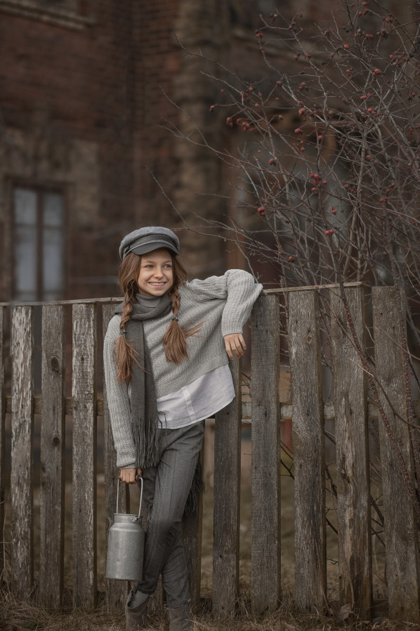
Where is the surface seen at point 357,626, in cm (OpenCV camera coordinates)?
(62, 130, 348)

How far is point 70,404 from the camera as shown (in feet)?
13.7

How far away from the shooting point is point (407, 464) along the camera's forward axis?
3446 mm

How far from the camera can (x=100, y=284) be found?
989cm

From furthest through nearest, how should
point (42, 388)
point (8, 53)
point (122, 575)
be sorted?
point (8, 53), point (42, 388), point (122, 575)

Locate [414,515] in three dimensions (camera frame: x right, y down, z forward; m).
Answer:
(0.85, 0.83, 3.46)

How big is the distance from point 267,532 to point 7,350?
544 cm

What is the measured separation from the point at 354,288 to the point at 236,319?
20.2 inches

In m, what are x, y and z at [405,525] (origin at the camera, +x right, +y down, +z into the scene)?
(0.82, 0.88, 3.47)

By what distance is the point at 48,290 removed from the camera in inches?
381

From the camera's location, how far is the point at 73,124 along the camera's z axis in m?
9.69

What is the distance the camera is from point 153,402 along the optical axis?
3.58 meters

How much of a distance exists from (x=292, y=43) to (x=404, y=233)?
7470mm

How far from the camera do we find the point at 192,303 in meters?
3.67

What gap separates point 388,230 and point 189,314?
94 cm

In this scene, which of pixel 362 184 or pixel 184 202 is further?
pixel 184 202

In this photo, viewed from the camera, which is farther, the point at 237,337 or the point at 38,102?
the point at 38,102

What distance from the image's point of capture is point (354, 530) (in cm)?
355

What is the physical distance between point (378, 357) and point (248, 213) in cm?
652

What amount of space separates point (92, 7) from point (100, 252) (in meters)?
2.91

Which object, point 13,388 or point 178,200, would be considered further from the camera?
point 178,200

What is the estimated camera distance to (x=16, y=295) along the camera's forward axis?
9.39 m

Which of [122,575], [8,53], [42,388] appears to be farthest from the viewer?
[8,53]
